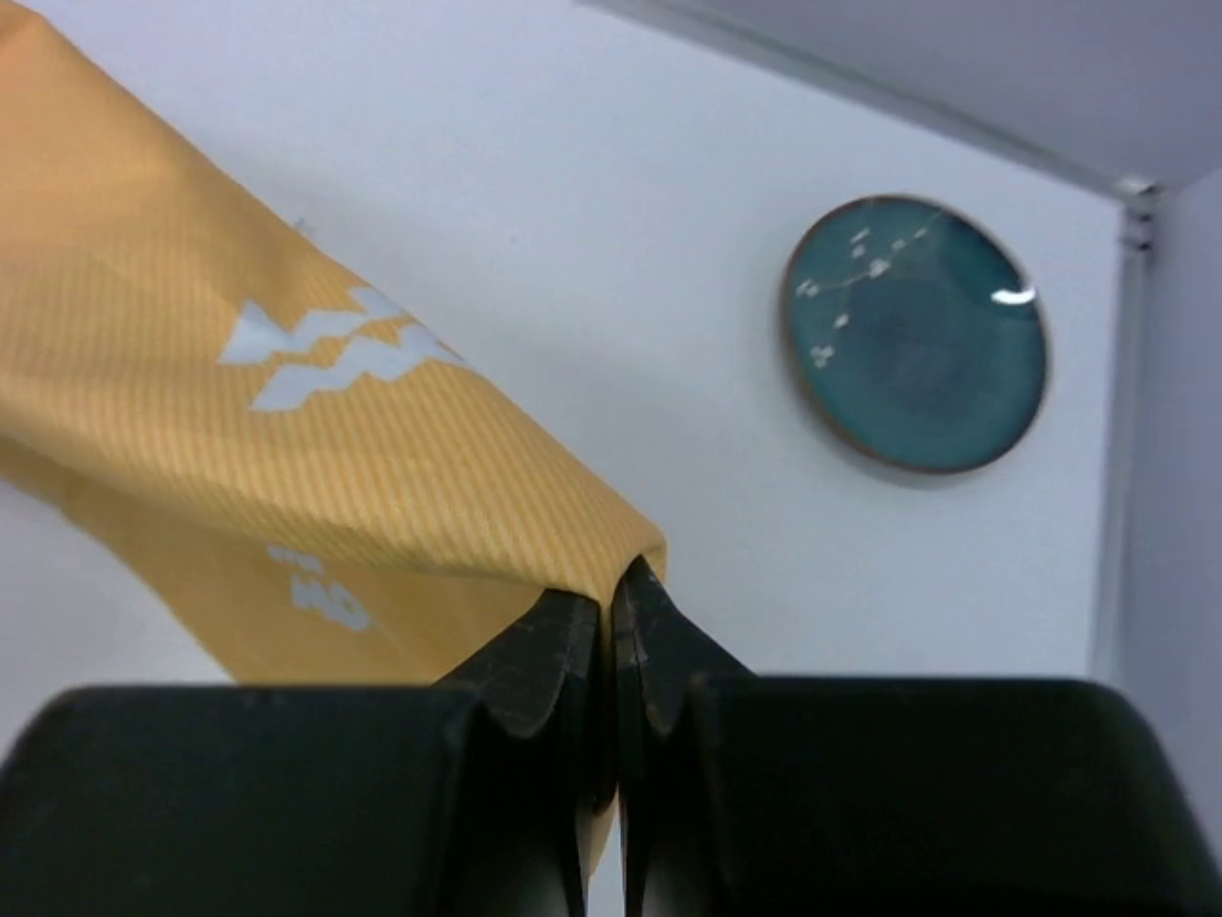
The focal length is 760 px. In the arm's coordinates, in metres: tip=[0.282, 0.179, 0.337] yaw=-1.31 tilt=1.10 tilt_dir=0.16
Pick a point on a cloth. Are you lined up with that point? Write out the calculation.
Cloth: at (384, 478)
Where the gripper would land if it went straight down: (505, 613)
Gap right in the picture ≈ -0.041 m
Gap up in the picture ≈ 0.011 m
Picture right, in the arm's axes = (cos(yaw), sin(yaw)) = (cos(-1.31), sin(-1.31)) = (0.258, -0.966)
Picture up, in the arm's axes = (-sin(yaw), cos(yaw)) = (0.966, 0.258)
Move = gap right * picture right + gap up * picture up = -0.041 * (0.258, -0.966) + 0.011 * (0.966, 0.258) = (0.000, 0.042) m
Target = tip + move = (0.282, 0.179) + (0.000, 0.042) = (0.282, 0.221) m
Length of the move = sqrt(0.000^2 + 0.042^2) = 0.042 m
Lined up (within 0.02 m)? 0.042 >= 0.02, so no
